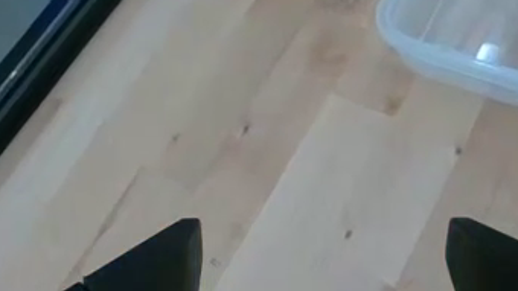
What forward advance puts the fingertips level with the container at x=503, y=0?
25.8 centimetres

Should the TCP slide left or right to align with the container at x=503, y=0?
right

